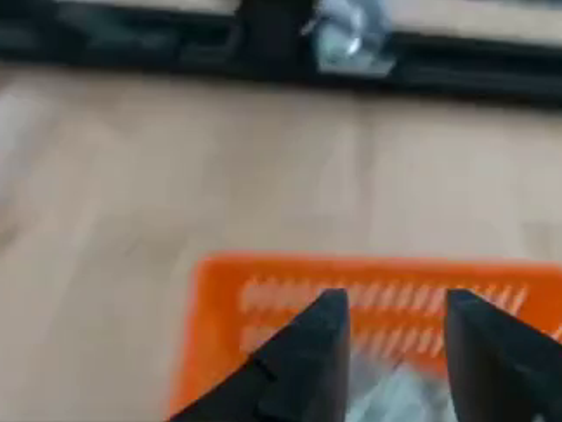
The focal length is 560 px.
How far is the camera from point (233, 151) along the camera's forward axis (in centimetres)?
34.5

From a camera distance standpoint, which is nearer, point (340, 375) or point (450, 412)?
point (340, 375)

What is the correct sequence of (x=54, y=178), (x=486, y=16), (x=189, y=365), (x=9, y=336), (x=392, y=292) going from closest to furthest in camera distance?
(x=189, y=365) < (x=392, y=292) < (x=9, y=336) < (x=54, y=178) < (x=486, y=16)

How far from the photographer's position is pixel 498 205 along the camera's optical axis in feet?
1.044

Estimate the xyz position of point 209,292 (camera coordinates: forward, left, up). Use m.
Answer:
(0.213, 0.026, -0.030)

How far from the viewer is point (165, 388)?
0.237 metres

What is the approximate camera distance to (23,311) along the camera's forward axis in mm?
263

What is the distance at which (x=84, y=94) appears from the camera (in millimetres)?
382

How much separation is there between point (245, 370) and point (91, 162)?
0.286 m

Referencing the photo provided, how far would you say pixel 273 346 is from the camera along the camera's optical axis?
0.079 m

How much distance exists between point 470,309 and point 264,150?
0.265 metres

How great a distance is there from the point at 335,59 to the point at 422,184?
0.115 meters

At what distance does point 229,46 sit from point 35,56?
129 millimetres

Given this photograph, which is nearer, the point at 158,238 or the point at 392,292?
the point at 392,292

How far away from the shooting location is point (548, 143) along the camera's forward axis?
1.186 ft

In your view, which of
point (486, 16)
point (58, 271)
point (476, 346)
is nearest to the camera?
point (476, 346)

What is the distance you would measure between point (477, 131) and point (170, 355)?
0.805 feet

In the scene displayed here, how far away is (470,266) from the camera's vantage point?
21.3cm

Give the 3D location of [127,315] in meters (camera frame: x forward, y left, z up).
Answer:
(0.262, 0.068, -0.047)

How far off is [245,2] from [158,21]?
0.262 feet

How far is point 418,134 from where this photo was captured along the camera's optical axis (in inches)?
14.34

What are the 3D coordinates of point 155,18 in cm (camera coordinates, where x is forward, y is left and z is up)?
(41.5, 8.9, 13.8)

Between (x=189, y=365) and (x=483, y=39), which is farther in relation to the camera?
(x=483, y=39)
